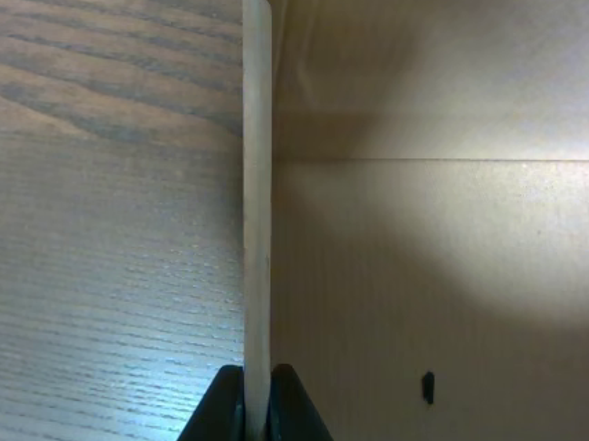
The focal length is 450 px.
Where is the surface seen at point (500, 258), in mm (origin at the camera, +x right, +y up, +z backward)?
(90, -17, -206)

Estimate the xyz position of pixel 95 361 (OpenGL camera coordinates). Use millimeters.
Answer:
(-88, -63, -190)

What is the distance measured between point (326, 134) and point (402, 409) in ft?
0.399

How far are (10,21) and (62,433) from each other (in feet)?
0.624

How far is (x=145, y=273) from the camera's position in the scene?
19.6 centimetres

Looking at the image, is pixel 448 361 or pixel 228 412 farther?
pixel 448 361

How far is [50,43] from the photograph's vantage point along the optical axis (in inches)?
7.83

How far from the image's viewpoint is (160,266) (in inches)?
7.74

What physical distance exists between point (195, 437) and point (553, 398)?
193mm

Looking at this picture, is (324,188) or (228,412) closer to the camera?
(228,412)

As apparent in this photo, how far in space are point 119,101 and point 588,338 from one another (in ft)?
0.767

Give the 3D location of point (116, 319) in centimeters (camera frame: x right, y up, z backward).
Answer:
(-8.0, -4.4, -19.3)

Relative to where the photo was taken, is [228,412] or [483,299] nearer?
[228,412]

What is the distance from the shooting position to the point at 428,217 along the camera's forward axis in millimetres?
204

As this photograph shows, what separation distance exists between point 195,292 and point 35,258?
7.4cm

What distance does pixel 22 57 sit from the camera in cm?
19.7

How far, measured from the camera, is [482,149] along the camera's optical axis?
0.201 meters

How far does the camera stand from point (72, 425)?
0.612 ft

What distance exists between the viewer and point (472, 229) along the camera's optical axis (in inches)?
8.09

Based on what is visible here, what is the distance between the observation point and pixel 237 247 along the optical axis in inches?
7.93

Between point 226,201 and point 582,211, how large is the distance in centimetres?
15.7
